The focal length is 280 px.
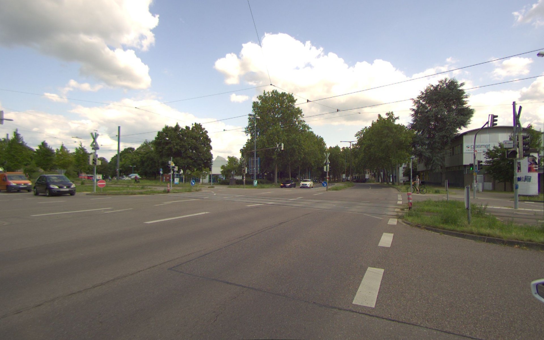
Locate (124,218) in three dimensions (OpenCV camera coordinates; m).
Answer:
(-4.89, 1.44, 9.10)

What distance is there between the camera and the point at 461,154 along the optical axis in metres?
45.9

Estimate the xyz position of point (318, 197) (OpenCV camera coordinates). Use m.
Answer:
(3.07, 1.66, 19.37)

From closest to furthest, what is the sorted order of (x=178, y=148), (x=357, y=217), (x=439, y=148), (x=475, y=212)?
(x=357, y=217)
(x=475, y=212)
(x=439, y=148)
(x=178, y=148)

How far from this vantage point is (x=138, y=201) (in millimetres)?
14803

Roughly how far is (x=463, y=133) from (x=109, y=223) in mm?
52620

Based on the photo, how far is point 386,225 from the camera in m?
8.12

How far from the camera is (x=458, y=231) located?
6930mm

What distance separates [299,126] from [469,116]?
92.8ft

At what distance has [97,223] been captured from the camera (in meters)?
8.06

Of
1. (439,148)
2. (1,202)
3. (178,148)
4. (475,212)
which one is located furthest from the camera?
(178,148)

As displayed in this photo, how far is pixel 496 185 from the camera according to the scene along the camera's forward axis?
38.6 meters

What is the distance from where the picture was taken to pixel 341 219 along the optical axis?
356 inches

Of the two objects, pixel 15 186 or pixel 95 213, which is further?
pixel 15 186

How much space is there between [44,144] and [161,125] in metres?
19.7

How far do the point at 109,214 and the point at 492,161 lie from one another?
142 ft

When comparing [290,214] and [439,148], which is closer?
[290,214]

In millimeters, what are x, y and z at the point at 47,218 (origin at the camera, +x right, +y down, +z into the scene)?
(-7149, 1416, 8805)

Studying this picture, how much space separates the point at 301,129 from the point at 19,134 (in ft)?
141

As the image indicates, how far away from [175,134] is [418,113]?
150 ft

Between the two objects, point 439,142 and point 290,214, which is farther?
point 439,142

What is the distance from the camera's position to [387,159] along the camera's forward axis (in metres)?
56.7

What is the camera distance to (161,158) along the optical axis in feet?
183
